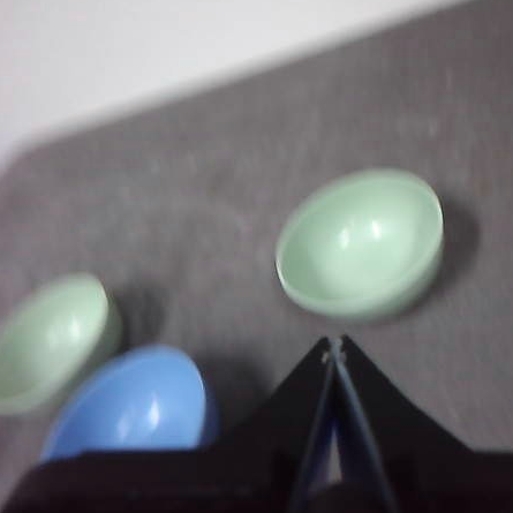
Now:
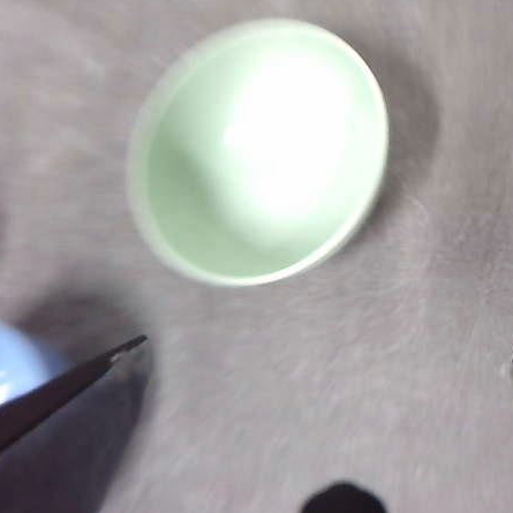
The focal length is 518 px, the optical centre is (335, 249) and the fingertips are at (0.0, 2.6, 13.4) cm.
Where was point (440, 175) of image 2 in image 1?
[483, 263]
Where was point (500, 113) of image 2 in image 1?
out of view
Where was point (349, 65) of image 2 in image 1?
[421, 195]
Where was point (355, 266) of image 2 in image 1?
[423, 321]
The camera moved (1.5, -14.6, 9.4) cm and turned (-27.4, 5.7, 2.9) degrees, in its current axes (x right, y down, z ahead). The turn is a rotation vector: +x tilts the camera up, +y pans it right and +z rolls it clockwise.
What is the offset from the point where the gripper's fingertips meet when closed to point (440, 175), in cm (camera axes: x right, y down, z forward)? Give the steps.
Same point in image 1: (483, 263)
Lens distortion: small
With the camera's turn undone = (483, 263) rotated by (27.4, -5.7, -2.9) degrees = (435, -6)
Parallax in y = -6 - 175 = -181 px
Pixels from centre = -6 - 249 = -255 px
Depth = (focal length · move down - pixels from centre · move ahead) / parallax = (518 · (-14.6) - (-255) · 9.4) / (-181) = (-7562.8 - (-2397)) / (-181) = -5165.8 / (-181) = 28.5 cm
Right of the camera = (x - centre x) · depth / focal length = (440 - 335) · 28.5 / 518 = 5.8 cm
Down from the camera = (y - centre y) · depth / focal length = (175 - 249) · 28.5 / 518 = -4.1 cm
Offset = (right, down, depth) - fingertips = (5.8, -4.1, 28.5) - (0.0, 2.6, 13.4) = (5.8, -6.7, 15.1) cm
Would closing now pinch that exact spot? no
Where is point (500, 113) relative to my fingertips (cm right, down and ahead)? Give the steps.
Same point in image 1: out of view, so can't triangulate
Estimated depth ≈ 27.8 cm
Right of the camera = (x - centre x) · depth / focal length = (500 - 335) · 27.8 / 518 = 8.9 cm
Down from the camera = (y - centre y) · depth / focal length = (113 - 249) · 27.8 / 518 = -7.3 cm
Offset = (right, down, depth) - fingertips = (8.9, -7.3, 27.8) - (0.0, 2.6, 13.4) = (8.9, -9.9, 14.4) cm
Would closing now pinch that exact spot? no
